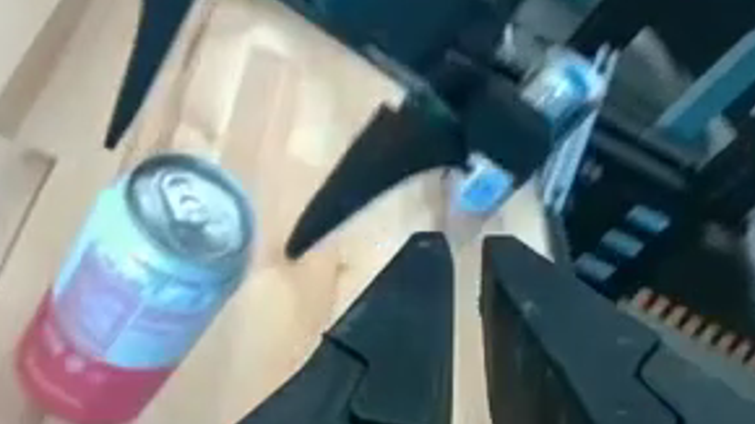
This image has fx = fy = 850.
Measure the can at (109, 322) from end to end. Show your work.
True span ≈ 12.7 cm
Edge pixels: (47, 410), (220, 169)
Apparent span = √((220 − 47)² + (410 − 169)²) = 297 px
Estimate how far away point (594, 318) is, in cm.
8.0
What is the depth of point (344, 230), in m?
0.555
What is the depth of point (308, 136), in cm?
60.4
